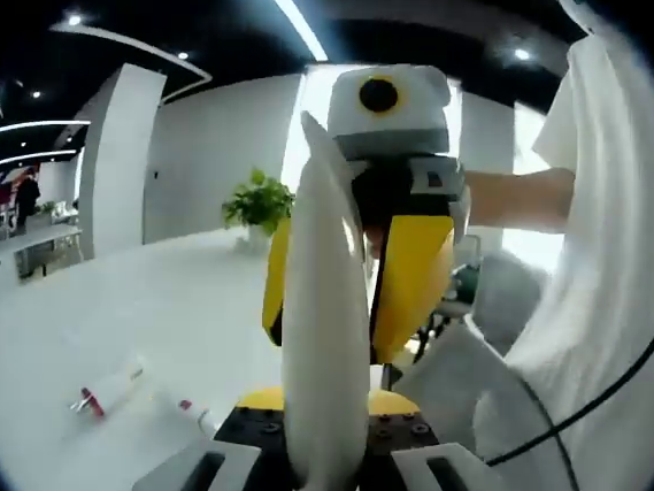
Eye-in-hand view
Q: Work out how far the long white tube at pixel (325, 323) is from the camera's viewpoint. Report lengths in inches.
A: Around 2.3 in
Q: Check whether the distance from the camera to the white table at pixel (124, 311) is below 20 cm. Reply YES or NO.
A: NO
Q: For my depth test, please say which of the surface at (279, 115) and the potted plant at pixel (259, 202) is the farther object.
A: The surface at (279, 115)
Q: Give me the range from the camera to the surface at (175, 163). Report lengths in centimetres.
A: Around 260.9 cm
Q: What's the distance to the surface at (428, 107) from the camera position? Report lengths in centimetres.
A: Around 11.8 cm
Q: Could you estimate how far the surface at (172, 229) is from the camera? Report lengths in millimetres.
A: Around 2708 mm
